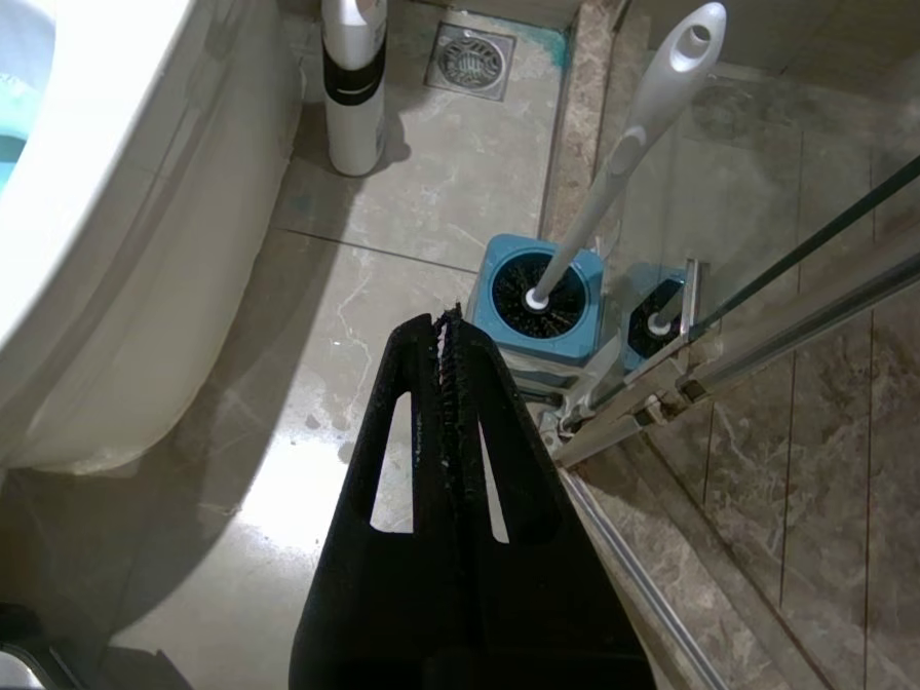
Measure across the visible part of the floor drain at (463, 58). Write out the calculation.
Physical size: about 9.9 cm
Edges: (431, 52), (510, 69)
Size in the image = sqrt((510 - 431)^2 + (69 - 52)^2) = 81 px
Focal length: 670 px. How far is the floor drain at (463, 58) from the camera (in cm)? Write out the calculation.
Distance = focal length * physical size / size in the image = 670 * 9.9 / 81 = 81.9 cm
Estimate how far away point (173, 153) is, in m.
0.376
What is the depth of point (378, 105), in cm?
67.1
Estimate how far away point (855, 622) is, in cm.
61.8
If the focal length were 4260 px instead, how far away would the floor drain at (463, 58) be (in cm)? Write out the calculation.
Distance = focal length * physical size / size in the image = 4260 * 9.9 / 81 = 520.7 cm
